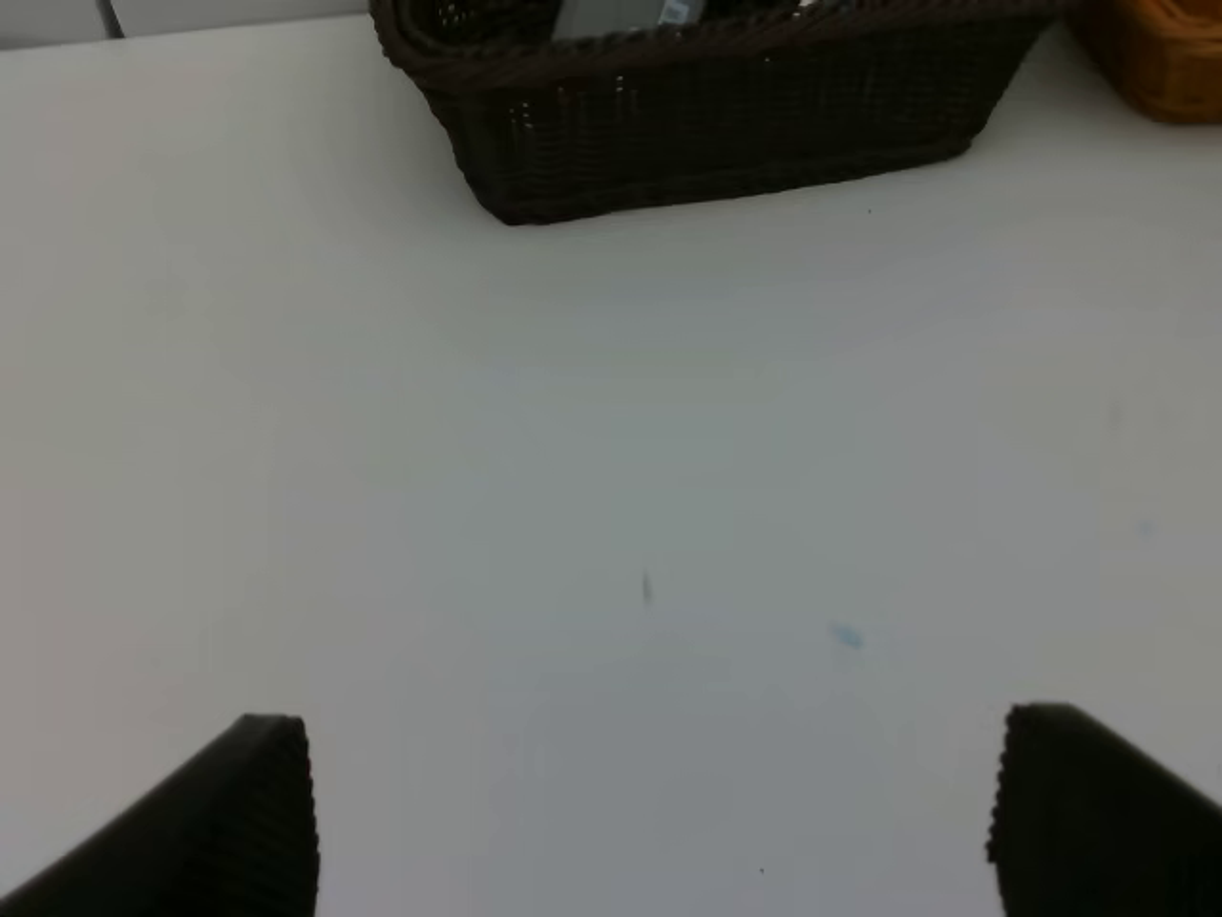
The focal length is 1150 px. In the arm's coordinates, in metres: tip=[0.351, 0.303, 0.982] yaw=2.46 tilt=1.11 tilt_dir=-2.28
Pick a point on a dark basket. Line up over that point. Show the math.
Dark basket: pixel (774, 94)
Spot straight below the gripper: below the image
Error right in the image ≈ 0.075 m
Error up in the image ≈ 0.395 m
Image right, in the arm's axes = (cos(yaw), sin(yaw)) = (cos(2.46), sin(2.46)) = (-0.777, 0.630)
Image up, in the arm's axes = (-sin(yaw), cos(yaw)) = (-0.630, -0.777)
Move = error right × image right + error up × image up = 0.075 × (-0.777, 0.630) + 0.395 × (-0.630, -0.777) = (-0.307, -0.260) m
New position = tip + move = (0.351, 0.303) + (-0.307, -0.260) = (0.044, 0.043) m
Length of the move = √((-0.307)² + (-0.260)²) = 0.402 m
Already lined up (within 0.02 m)? 0.402 ≥ 0.02, so no
